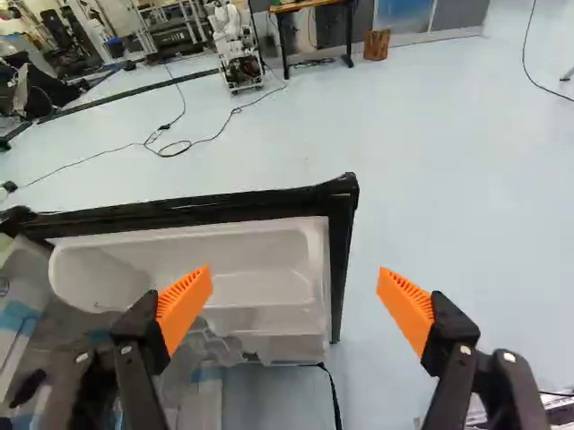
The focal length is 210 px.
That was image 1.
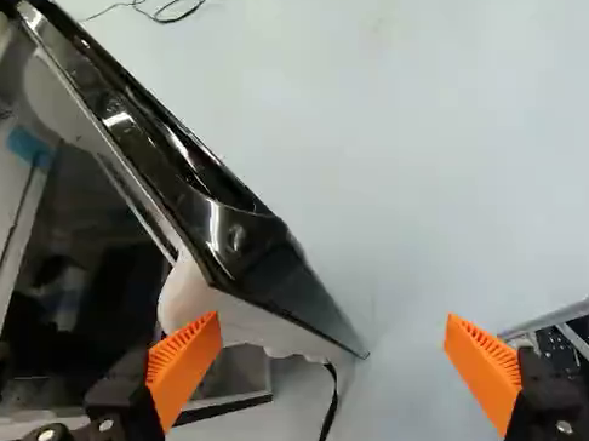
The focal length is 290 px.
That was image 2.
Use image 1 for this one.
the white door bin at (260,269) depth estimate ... 36.4 cm
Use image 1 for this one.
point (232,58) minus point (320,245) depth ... 233.1 cm
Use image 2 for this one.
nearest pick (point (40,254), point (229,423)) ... point (40,254)
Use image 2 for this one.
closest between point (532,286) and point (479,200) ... point (532,286)
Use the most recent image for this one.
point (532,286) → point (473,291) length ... 16.6 cm
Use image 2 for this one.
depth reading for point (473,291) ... 76.6 cm
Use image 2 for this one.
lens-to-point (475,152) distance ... 99.0 cm
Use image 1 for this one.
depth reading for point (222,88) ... 299.5 cm
